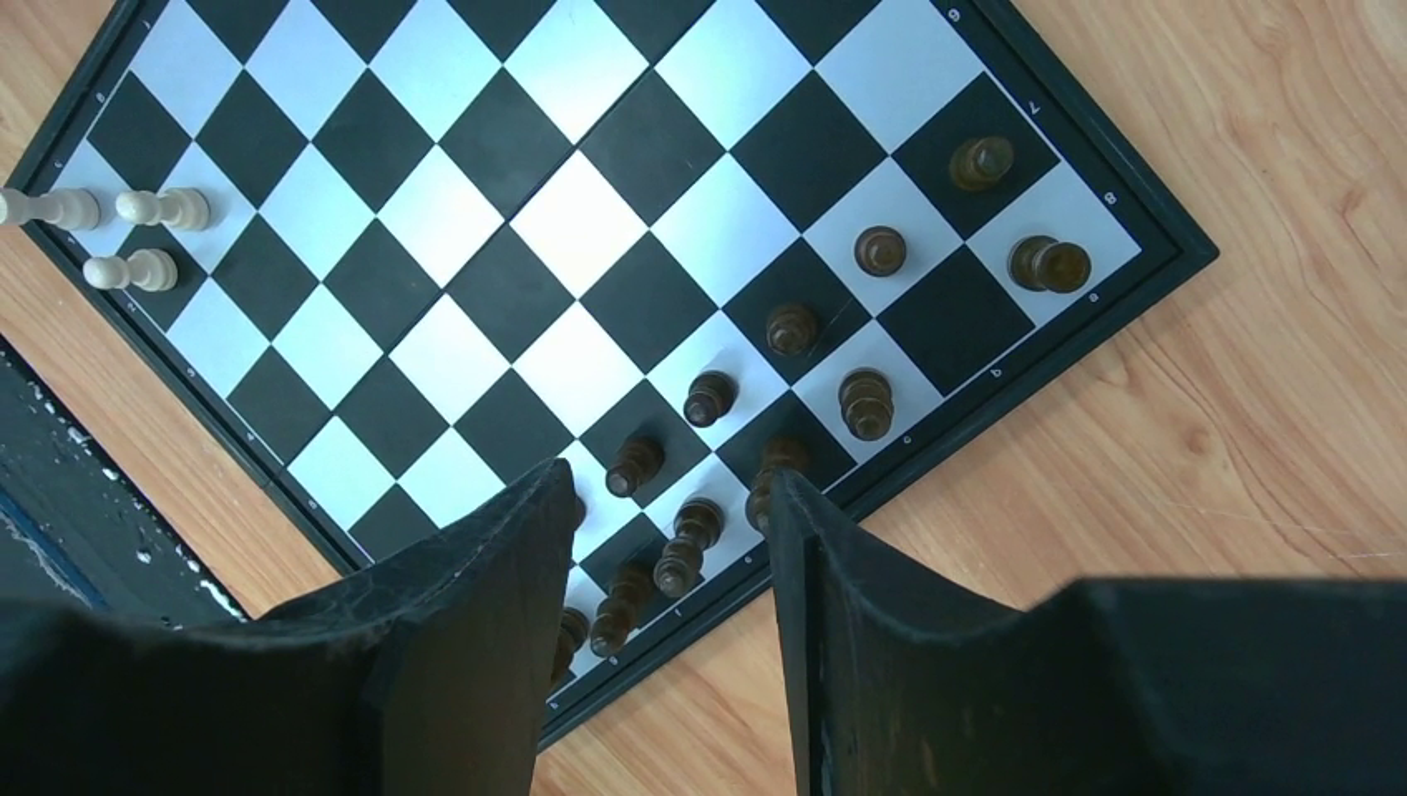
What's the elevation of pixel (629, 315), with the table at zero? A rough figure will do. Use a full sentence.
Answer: Measured up from the table, pixel (629, 315) is at 2 cm.
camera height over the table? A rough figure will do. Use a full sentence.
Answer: The camera is 26 cm above the table.
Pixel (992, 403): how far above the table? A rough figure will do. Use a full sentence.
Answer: Relative to the table, the height of pixel (992, 403) is 2 cm.
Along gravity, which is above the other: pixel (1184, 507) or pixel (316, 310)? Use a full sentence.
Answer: Of pixel (1184, 507) and pixel (316, 310), pixel (316, 310) is higher.
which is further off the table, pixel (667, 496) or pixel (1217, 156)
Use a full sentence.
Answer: Of pixel (667, 496) and pixel (1217, 156), pixel (667, 496) is higher.
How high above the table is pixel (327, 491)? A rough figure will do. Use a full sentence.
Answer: Measured up from the table, pixel (327, 491) is at 2 cm.
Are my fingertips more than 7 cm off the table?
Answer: Yep.
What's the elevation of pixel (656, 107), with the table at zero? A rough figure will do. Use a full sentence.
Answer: Pixel (656, 107) is 2 cm above the table.
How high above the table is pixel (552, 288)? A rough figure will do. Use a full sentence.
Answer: Pixel (552, 288) is 2 cm above the table.
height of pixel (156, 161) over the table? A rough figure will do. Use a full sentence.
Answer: Measured up from the table, pixel (156, 161) is at 2 cm.
